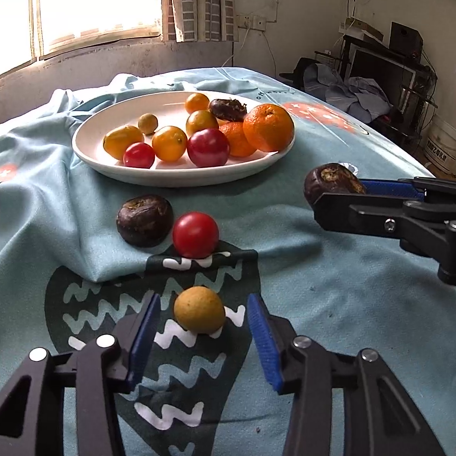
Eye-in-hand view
**Question:** Determine if the blue cloth at pixel (14, 258) sits right or left of the yellow-brown round fruit at pixel (197, 307) in the picture.
**Answer:** Left.

**Question:** Which way does the red tomato at pixel (195, 231) need to move relative to the camera to reach the white plate at pixel (165, 105), farther or closer?
**Answer:** Farther.

**Question:** Using the dark purple fruit at pixel (144, 220) as the origin, is the white plate at pixel (165, 105) up or down along the image's vertical axis?
**Answer:** Up.

**Question:** Imagine someone sliding the blue cloth at pixel (14, 258) over to the dark purple fruit at pixel (144, 220). Right or left, in the image?
**Answer:** Right.

**Question:** Benchmarked against the white plate at pixel (165, 105), is the blue cloth at pixel (14, 258) farther or closer from the viewer's standpoint?
**Answer:** Closer.

